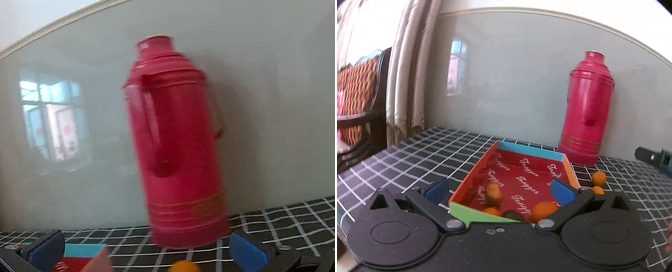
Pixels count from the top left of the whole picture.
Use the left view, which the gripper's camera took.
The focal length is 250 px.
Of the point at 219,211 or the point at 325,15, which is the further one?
the point at 325,15

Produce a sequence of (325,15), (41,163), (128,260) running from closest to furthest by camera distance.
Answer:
(128,260), (325,15), (41,163)

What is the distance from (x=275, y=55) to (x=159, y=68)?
0.901ft

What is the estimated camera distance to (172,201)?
386 mm

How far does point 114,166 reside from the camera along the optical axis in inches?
21.89

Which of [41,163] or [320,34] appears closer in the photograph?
[320,34]

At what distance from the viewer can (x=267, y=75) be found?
0.493m

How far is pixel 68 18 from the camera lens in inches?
22.88

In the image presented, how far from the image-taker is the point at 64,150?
582 mm

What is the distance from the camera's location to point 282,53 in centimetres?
48.5

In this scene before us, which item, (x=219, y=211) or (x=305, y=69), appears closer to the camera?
(x=219, y=211)

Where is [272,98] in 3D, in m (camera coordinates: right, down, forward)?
(0.219, -0.084, 0.491)

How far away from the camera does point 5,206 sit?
62.8 centimetres

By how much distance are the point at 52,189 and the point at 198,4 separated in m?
0.579

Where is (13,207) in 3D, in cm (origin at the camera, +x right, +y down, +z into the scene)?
(-45.7, 19.9, 62.0)

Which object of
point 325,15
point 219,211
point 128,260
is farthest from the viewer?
point 325,15

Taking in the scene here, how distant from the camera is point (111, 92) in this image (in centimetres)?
55.7

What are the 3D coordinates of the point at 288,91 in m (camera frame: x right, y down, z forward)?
(0.256, -0.100, 0.484)

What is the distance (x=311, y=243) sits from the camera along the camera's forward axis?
11.67 inches

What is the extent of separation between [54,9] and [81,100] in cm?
30.8

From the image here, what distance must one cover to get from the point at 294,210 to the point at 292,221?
52 mm

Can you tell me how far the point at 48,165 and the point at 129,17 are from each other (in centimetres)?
42.2

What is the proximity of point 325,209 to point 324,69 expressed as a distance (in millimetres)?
297
